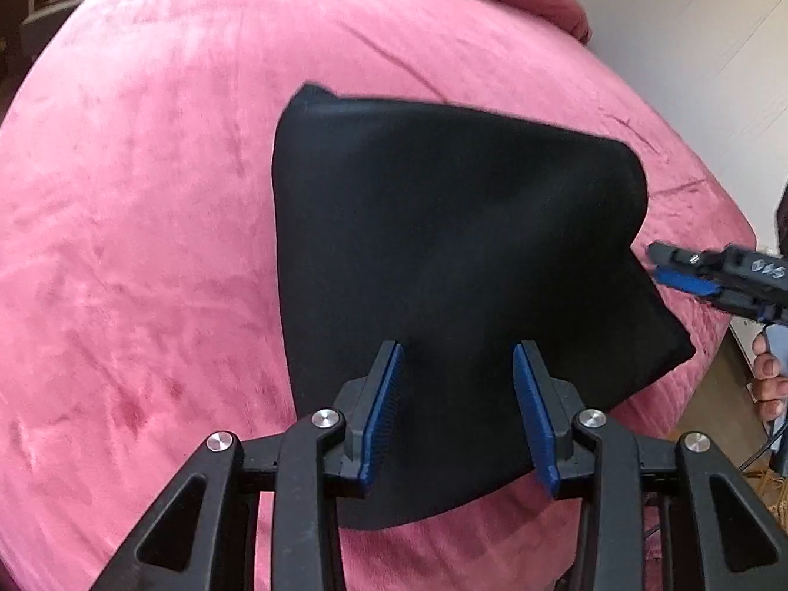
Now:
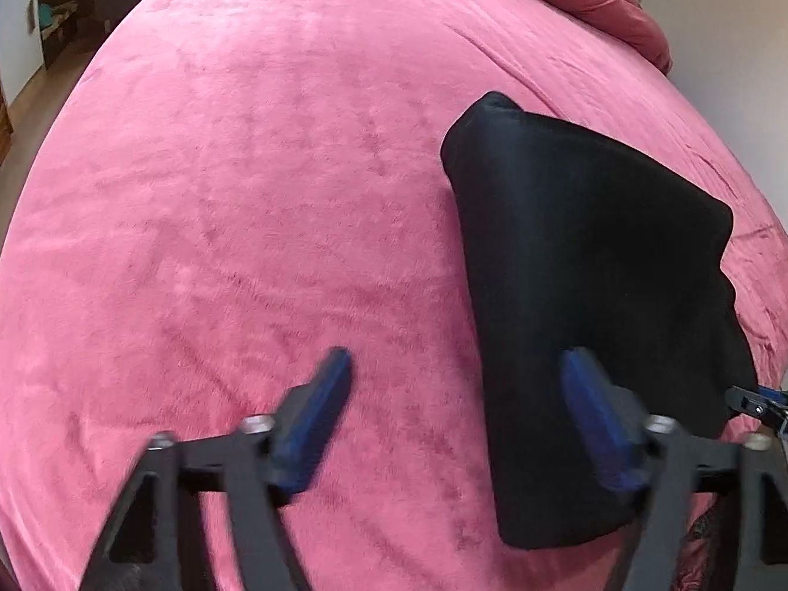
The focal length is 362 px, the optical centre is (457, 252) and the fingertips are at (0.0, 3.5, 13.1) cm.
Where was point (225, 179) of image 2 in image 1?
[109, 200]
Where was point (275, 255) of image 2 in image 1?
[146, 261]
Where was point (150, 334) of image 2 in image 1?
[60, 345]
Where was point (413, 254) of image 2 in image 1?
[264, 245]
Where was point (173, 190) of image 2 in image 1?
[70, 217]
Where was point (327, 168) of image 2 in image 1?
[192, 176]
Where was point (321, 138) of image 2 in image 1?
[189, 149]
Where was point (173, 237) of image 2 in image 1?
[71, 258]
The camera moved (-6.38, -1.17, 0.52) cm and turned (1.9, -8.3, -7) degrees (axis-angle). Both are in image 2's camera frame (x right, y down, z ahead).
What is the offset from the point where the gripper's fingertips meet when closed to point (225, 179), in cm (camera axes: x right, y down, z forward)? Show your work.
In image 1: (109, 200)
Lens distortion: too large to triangulate
Estimated depth ≈ 18.6 cm
Right of the camera ≈ -14.3 cm
Down from the camera ≈ -4.5 cm
Offset = (right, down, depth) - fingertips = (-14.3, -4.5, 18.6) - (0.0, 3.5, 13.1) = (-14.3, -8.0, 5.5) cm
Would the fingertips close on that exact spot? no
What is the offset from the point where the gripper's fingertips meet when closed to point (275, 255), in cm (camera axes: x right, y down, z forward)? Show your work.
In image 1: (146, 261)
Lens distortion: too large to triangulate
Estimated depth ≈ 17.9 cm
Right of the camera ≈ -9.9 cm
Down from the camera ≈ 0.1 cm
Offset = (right, down, depth) - fingertips = (-9.9, 0.1, 17.9) - (0.0, 3.5, 13.1) = (-9.9, -3.4, 4.8) cm
Would the fingertips close on that exact spot? no
